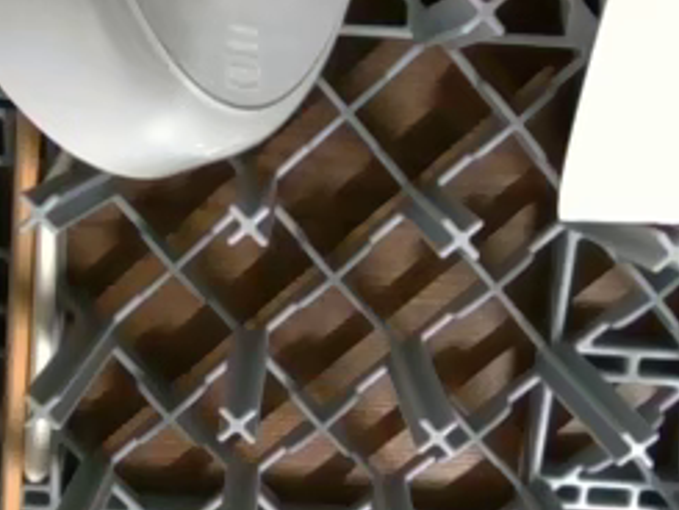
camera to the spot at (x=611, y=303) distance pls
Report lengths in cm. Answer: 32.7 centimetres, roughly.
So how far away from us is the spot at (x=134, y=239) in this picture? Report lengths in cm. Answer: Maybe 31.9 centimetres.
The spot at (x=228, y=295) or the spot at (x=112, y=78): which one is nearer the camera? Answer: The spot at (x=112, y=78) is closest.
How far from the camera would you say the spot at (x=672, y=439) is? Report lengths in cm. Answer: It's about 33.5 centimetres away.
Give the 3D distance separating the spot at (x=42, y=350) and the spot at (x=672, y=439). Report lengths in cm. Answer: That's roughly 22.6 centimetres.
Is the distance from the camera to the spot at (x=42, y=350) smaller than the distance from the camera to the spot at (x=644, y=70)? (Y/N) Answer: N
